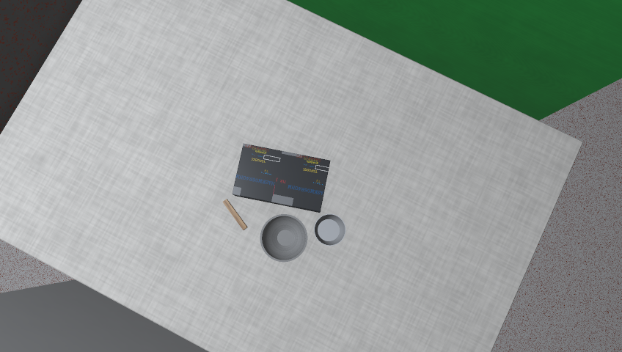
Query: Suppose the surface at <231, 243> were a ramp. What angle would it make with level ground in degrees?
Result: 0 degrees
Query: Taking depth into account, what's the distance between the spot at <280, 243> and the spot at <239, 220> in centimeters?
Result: 9 cm
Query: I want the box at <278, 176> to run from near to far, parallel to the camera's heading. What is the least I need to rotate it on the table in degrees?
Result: 77 degrees
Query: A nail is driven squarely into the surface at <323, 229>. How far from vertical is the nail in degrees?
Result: 0 degrees
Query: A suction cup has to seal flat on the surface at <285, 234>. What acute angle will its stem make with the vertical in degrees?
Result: 1 degree
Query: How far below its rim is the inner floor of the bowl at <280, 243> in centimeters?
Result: 4 cm
